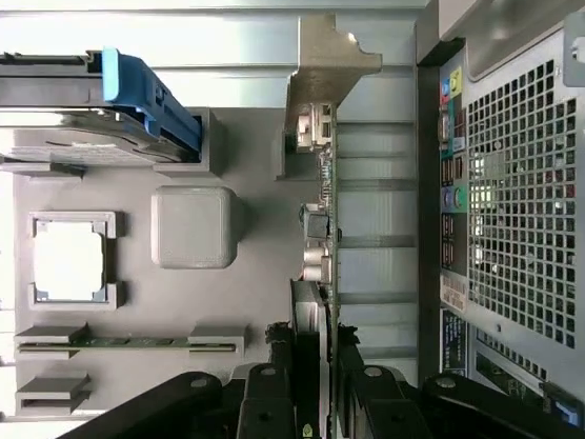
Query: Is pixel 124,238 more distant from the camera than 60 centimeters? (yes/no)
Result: No
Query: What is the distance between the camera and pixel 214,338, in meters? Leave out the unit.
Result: 0.264
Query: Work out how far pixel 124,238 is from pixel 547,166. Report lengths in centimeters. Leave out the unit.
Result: 24.9
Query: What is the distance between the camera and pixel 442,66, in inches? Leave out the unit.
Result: 10.6
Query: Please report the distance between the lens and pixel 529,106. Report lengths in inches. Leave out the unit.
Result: 7.1
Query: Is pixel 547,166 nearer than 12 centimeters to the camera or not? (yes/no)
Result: No
